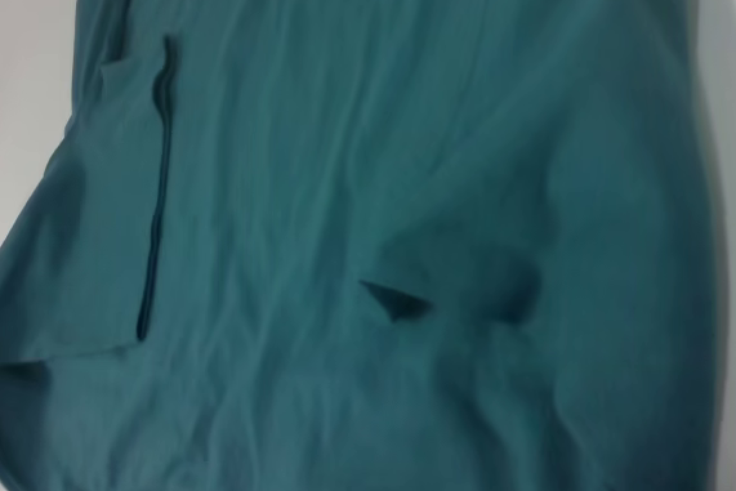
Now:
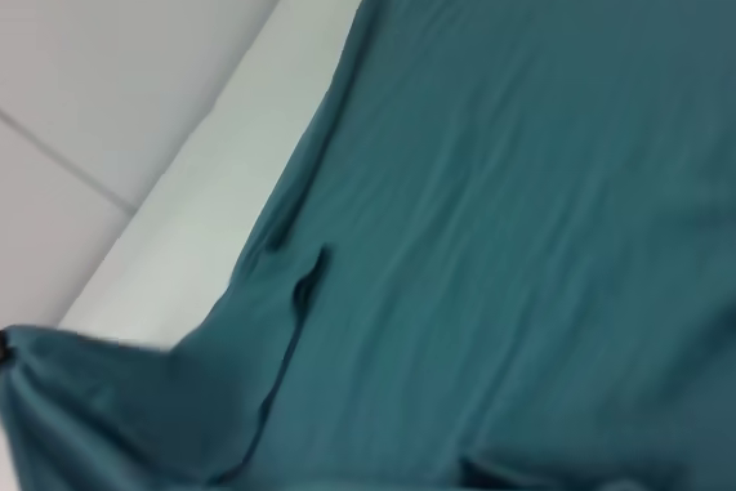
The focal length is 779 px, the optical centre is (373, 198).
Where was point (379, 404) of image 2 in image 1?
[237, 400]
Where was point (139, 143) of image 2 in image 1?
out of view
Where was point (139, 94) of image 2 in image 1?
out of view
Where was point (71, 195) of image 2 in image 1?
out of view
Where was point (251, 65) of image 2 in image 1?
out of view
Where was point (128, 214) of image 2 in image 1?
out of view
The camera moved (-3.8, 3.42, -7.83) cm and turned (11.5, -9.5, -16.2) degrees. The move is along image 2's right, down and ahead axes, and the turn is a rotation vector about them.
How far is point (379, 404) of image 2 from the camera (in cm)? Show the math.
Match in image 1: (237, 400)
Lens distortion: small
Without the rotation = (237, 400) rotated by (-11.5, 9.5, 16.2) degrees = (285, 539)
Disparity in y = 539 - 404 = 135 px
Pixels from centre = 539 - 198 = 341 px
Depth = (focal length * move down - pixels from centre * move ahead) / disparity = (779 * 3.42 - 341 * (-7.83)) / 135 = (2664.18 - (-2670.03)) / 135 = 5334.21 / 135 = 39.5 cm
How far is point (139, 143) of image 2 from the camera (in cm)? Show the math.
Match in image 1: out of view, so can't triangulate
Estimated depth ≈ 101.0 cm
